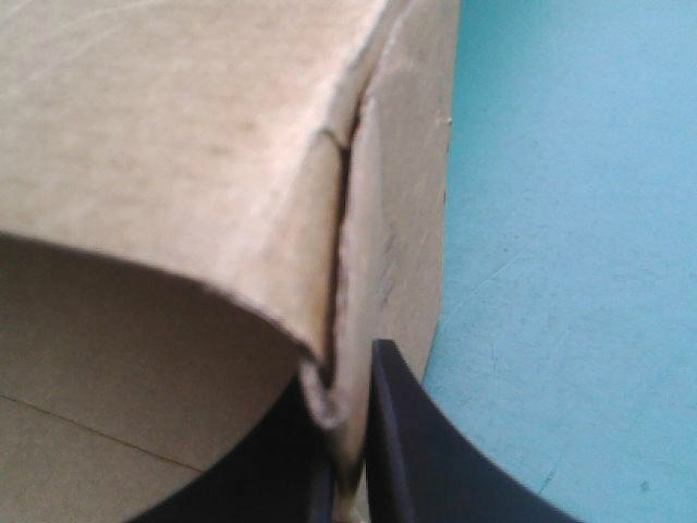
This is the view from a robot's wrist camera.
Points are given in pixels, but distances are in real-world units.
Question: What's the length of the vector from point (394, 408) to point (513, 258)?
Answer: 0.20 meters

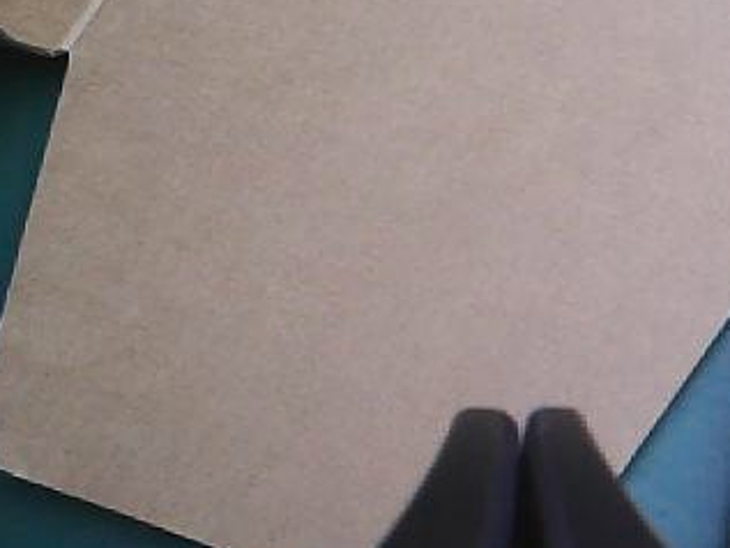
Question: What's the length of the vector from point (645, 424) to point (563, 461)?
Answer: 0.14 meters

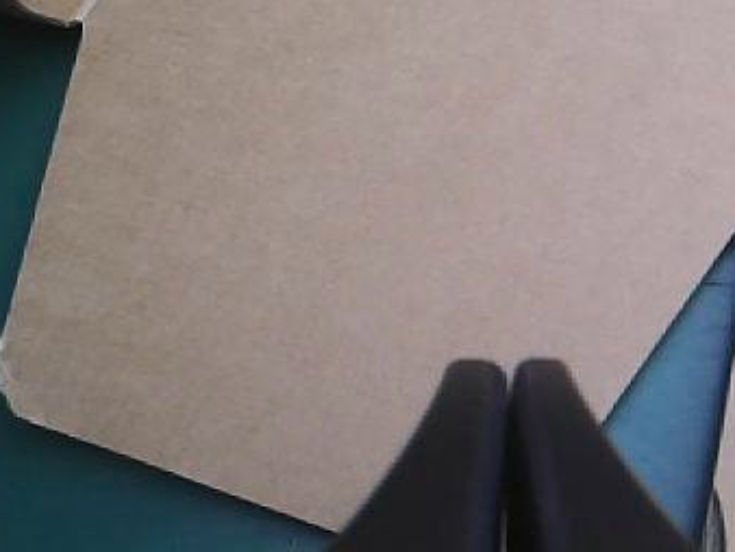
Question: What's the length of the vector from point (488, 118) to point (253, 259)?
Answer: 0.07 meters

